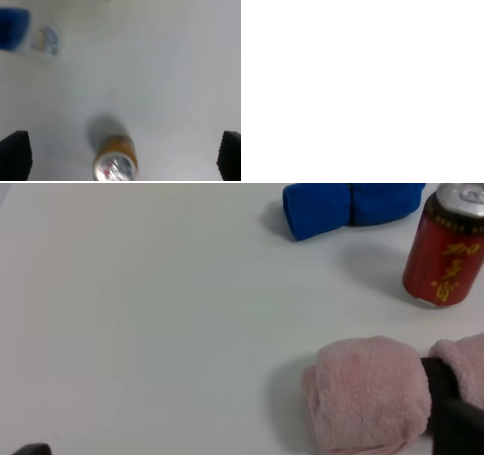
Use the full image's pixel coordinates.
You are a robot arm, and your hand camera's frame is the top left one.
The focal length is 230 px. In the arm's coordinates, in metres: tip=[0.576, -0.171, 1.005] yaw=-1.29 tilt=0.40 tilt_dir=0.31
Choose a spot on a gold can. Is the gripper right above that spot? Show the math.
Gold can: pixel (115, 162)
Spot straight below the gripper: (124, 111)
Error right in the picture ≈ -0.013 m
Error up in the picture ≈ -0.060 m
Picture right, in the arm's axes = (cos(yaw), sin(yaw)) = (cos(-1.29), sin(-1.29)) = (0.277, -0.961)
Picture up, in the arm's axes = (-sin(yaw), cos(yaw)) = (0.961, 0.277)
Move = error right × picture right + error up × picture up = -0.013 × (0.277, -0.961) + (-0.060) × (0.961, 0.277) = (-0.061, -0.004) m
New position = tip + move = (0.576, -0.171) + (-0.061, -0.004) = (0.515, -0.175) m
Length of the move = √((-0.061)² + (-0.004)²) = 0.061 m
Lined up (within 0.02 m)? 0.061 ≥ 0.02, so no
